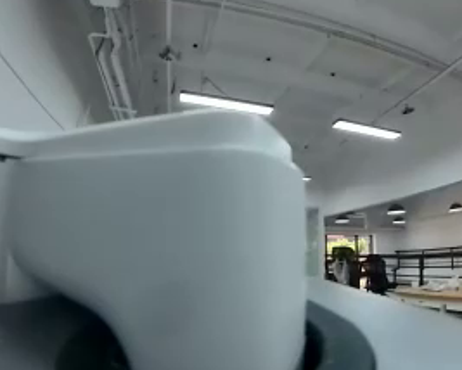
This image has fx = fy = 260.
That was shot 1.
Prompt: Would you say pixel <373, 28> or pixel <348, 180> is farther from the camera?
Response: pixel <348, 180>

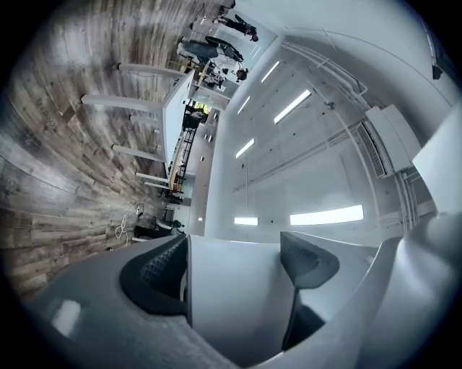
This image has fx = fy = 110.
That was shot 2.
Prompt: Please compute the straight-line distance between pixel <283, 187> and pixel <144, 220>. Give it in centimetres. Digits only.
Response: 387

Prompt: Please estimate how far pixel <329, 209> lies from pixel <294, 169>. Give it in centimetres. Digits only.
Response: 122

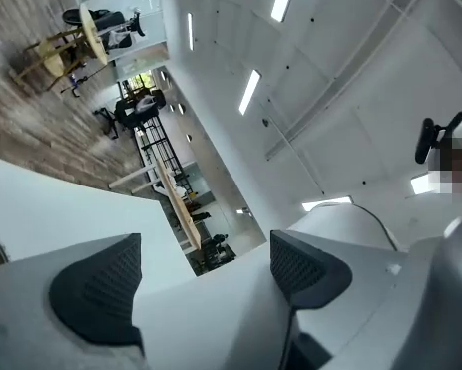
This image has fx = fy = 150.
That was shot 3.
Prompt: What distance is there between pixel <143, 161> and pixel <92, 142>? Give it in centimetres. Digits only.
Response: 241

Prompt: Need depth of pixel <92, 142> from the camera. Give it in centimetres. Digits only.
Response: 129

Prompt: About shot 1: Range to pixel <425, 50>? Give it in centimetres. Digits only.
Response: 237

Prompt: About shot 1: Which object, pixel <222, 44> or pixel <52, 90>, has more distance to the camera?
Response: pixel <222, 44>

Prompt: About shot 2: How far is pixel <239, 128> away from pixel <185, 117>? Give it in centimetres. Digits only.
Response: 415

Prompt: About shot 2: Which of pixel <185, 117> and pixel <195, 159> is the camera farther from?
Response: pixel <195, 159>

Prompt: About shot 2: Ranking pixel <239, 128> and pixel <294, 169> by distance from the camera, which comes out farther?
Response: pixel <239, 128>

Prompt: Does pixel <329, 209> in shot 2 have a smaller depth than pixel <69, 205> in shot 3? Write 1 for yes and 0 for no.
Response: 0

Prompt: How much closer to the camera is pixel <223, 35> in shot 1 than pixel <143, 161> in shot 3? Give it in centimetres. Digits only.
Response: 89

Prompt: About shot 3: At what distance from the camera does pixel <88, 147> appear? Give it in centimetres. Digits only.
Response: 118

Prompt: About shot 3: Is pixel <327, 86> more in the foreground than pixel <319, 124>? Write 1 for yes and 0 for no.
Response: 1

